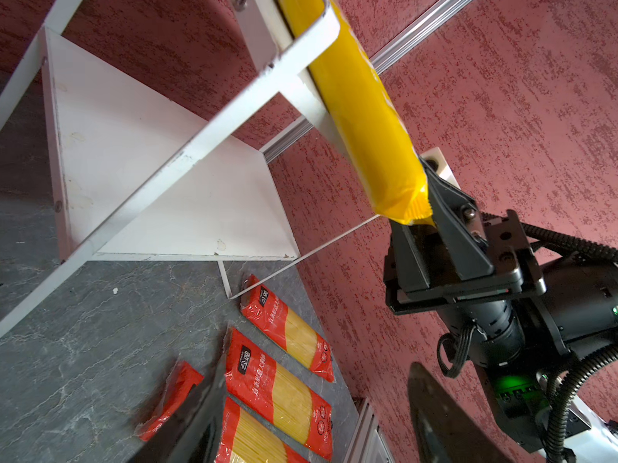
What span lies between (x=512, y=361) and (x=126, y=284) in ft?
1.41

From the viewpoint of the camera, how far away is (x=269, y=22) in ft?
0.36

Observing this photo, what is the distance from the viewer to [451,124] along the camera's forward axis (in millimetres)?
618

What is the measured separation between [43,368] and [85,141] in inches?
8.16

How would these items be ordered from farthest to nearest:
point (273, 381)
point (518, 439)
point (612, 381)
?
1. point (612, 381)
2. point (273, 381)
3. point (518, 439)

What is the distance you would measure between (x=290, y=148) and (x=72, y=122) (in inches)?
24.91

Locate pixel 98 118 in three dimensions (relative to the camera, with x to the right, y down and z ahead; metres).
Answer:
(-0.180, -0.090, 0.228)

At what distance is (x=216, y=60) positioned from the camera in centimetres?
47.3

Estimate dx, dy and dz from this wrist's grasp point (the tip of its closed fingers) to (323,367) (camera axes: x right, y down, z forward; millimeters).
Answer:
(32, 237, 498)

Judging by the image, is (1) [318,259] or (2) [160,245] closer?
(2) [160,245]

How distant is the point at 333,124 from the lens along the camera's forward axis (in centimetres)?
15.1

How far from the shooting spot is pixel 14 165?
306 mm

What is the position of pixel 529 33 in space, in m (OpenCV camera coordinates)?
(0.483, -0.406, 0.551)

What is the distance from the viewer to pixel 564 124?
530 millimetres

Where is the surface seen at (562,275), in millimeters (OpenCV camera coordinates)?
(198, 32, 196)

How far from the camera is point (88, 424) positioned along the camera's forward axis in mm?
261

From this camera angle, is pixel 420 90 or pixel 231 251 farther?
pixel 420 90

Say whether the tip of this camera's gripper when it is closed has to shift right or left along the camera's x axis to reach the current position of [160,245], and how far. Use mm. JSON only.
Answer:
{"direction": "left", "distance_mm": 126}

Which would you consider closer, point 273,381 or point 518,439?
point 518,439

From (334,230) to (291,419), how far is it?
443 millimetres

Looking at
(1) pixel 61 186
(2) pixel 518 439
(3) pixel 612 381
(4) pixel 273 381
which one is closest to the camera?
(1) pixel 61 186

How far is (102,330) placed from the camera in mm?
306

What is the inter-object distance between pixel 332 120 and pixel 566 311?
21.5cm

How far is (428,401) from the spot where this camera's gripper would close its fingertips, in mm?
38

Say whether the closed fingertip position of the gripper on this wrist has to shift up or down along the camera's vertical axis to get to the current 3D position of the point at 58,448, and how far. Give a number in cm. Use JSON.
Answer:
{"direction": "down", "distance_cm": 13.0}

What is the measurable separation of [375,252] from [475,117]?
0.38 m

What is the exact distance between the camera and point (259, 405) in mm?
406
